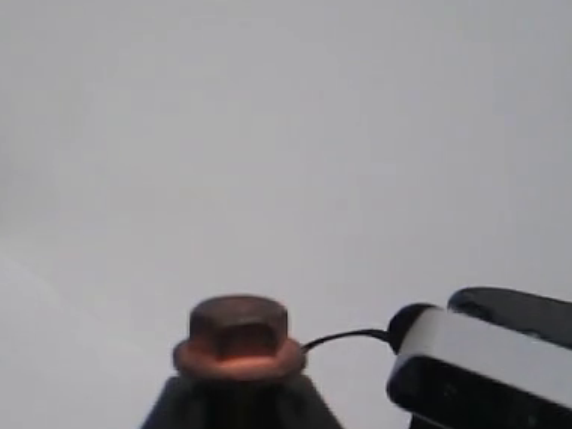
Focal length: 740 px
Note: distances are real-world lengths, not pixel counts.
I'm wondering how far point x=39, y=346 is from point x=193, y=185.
0.221 meters

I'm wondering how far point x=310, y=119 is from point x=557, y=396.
0.569 meters

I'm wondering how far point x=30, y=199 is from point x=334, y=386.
0.378 meters

